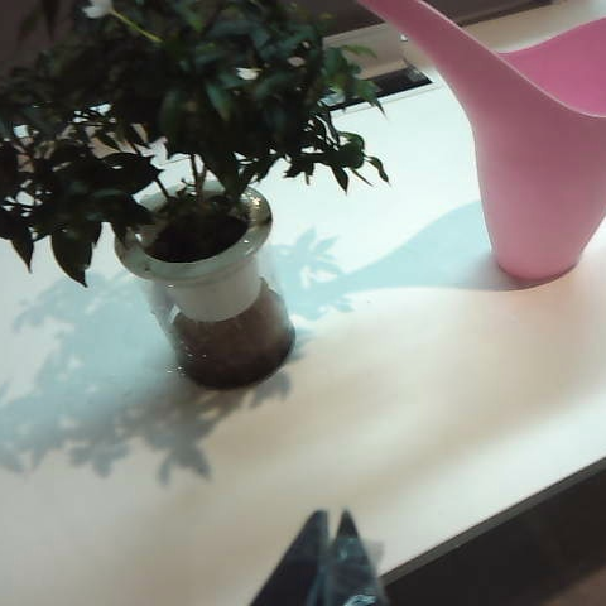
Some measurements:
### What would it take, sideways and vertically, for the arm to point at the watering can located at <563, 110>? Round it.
Right 5 inches / up 0 inches.

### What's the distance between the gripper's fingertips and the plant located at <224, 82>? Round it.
12 inches.

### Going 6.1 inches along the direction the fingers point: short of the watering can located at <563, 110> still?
Yes.

